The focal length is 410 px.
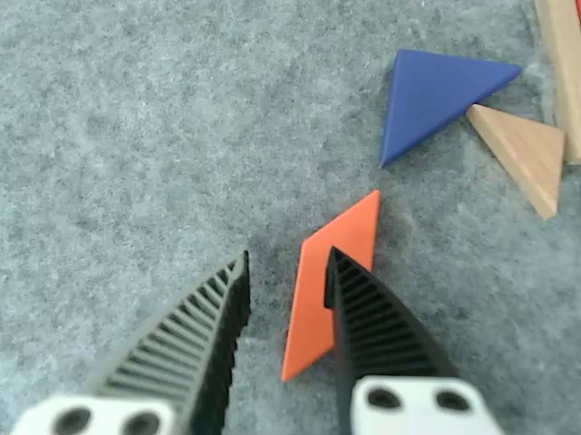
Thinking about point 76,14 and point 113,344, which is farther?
point 76,14

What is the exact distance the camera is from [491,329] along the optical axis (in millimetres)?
145

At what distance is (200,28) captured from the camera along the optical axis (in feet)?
0.583

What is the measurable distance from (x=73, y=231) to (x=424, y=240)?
13.7 cm

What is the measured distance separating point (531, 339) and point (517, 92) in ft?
0.304

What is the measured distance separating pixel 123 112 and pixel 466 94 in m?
0.137

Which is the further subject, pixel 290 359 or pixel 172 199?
pixel 172 199

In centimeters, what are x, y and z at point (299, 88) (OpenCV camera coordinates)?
(0.4, -5.3, 16.9)

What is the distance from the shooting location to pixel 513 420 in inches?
5.43

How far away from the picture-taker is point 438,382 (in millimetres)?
80

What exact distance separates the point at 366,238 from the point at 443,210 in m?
0.033

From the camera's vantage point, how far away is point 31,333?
159mm

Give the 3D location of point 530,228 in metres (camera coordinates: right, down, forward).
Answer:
(0.087, 0.004, 0.150)

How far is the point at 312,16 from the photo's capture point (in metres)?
0.175

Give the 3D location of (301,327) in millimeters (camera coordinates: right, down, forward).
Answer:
(4, 37, 138)

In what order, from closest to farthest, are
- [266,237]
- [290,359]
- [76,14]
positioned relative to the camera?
[290,359], [266,237], [76,14]

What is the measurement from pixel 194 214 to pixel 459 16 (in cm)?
13.5

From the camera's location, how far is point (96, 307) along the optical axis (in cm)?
15.9

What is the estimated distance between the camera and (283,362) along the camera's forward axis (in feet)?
0.484

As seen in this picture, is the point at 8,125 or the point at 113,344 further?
the point at 8,125

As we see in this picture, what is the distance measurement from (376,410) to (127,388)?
0.158 feet

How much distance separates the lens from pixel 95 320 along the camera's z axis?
0.158 meters

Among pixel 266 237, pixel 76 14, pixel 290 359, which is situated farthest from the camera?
pixel 76 14
